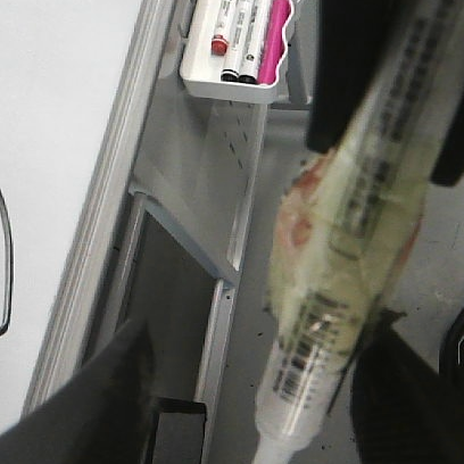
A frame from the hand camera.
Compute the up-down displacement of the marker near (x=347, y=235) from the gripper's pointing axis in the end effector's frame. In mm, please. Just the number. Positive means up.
+35
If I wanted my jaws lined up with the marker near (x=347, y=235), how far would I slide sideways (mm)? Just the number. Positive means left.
-15
